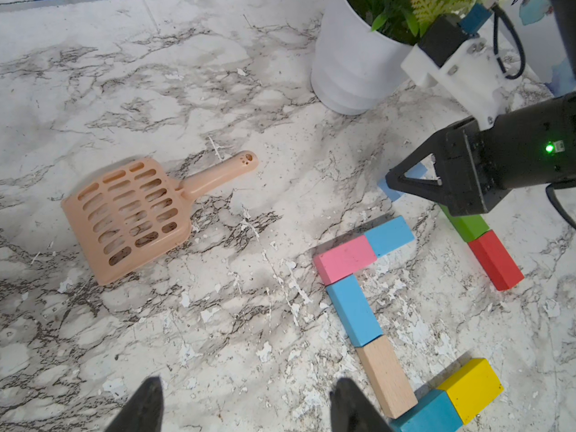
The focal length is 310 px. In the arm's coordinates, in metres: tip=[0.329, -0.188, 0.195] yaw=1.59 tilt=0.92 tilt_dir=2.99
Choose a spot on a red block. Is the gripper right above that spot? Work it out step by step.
Red block: pixel (502, 270)
Spot straight below the gripper: (198, 374)
Offset right in the image ≈ 0.335 m
Offset up in the image ≈ 0.098 m
Image right, in the arm's axes = (cos(yaw), sin(yaw)) = (cos(1.59), sin(1.59)) = (-0.019, 1.000)
Image up, in the arm's axes = (-sin(yaw), cos(yaw)) = (-1.000, -0.019)
Move = offset right × image right + offset up × image up = 0.335 × (-0.019, 1.000) + 0.098 × (-1.000, -0.019) = (-0.104, 0.333) m
Goal = tip + move = (0.329, -0.188) + (-0.104, 0.333) = (0.225, 0.145) m
Distance to move = √((-0.104)² + 0.333²) = 0.349 m
Lined up (within 0.02 m)? 0.349 ≥ 0.02, so no
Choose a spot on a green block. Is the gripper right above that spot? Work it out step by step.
Green block: pixel (472, 227)
Spot straight below the gripper: (198, 374)
Offset right in the image ≈ 0.310 m
Offset up in the image ≈ 0.145 m
Image right, in the arm's axes = (cos(yaw), sin(yaw)) = (cos(1.59), sin(1.59)) = (-0.019, 1.000)
Image up, in the arm's axes = (-sin(yaw), cos(yaw)) = (-1.000, -0.019)
Move = offset right × image right + offset up × image up = 0.310 × (-0.019, 1.000) + 0.145 × (-1.000, -0.019) = (-0.151, 0.307) m
Goal = tip + move = (0.329, -0.188) + (-0.151, 0.307) = (0.178, 0.119) m
Distance to move = √((-0.151)² + 0.307²) = 0.342 m
Lined up (within 0.02 m)? 0.342 ≥ 0.02, so no
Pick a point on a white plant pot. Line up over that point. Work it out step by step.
White plant pot: pixel (357, 74)
Spot straight below the gripper: (198, 374)
Offset right in the image ≈ 0.150 m
Offset up in the image ≈ 0.279 m
Image right, in the arm's axes = (cos(yaw), sin(yaw)) = (cos(1.59), sin(1.59)) = (-0.019, 1.000)
Image up, in the arm's axes = (-sin(yaw), cos(yaw)) = (-1.000, -0.019)
Move = offset right × image right + offset up × image up = 0.150 × (-0.019, 1.000) + 0.279 × (-1.000, -0.019) = (-0.282, 0.145) m
Goal = tip + move = (0.329, -0.188) + (-0.282, 0.145) = (0.047, -0.043) m
Distance to move = √((-0.282)² + 0.145²) = 0.317 m
Already lined up (within 0.02 m)? 0.317 ≥ 0.02, so no
